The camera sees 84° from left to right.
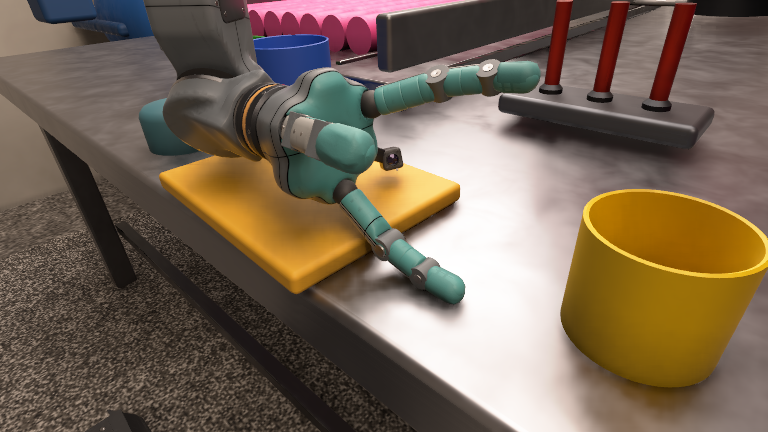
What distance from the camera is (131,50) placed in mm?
1205

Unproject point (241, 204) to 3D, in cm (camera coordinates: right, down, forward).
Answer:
(-12.0, -1.0, 35.9)

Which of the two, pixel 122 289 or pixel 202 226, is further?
pixel 122 289

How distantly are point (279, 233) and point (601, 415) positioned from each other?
0.230 m

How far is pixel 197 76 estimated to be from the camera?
34.9cm

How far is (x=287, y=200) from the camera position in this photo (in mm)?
361

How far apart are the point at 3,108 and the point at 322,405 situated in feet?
7.251

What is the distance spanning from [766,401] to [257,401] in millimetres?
1136

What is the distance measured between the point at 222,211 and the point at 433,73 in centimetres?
20.1

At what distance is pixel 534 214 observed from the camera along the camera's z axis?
0.360 m

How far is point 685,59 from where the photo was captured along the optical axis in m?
0.829

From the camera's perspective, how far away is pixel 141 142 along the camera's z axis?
55.1cm

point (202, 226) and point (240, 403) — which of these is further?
point (240, 403)

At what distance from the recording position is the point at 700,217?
23.3 cm

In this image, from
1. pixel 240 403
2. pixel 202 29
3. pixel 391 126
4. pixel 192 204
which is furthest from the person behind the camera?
pixel 240 403

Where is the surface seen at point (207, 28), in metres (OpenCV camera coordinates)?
(-0.134, -0.142, 0.324)

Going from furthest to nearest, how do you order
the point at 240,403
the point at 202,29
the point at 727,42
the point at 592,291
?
the point at 240,403 → the point at 727,42 → the point at 202,29 → the point at 592,291

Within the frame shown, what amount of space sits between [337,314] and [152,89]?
2.385 feet

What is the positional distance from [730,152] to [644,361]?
367 millimetres

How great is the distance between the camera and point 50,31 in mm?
2027

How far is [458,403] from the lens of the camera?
0.215 meters

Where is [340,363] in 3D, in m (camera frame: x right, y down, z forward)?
(-0.030, 0.101, 0.293)

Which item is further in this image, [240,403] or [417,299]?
[240,403]
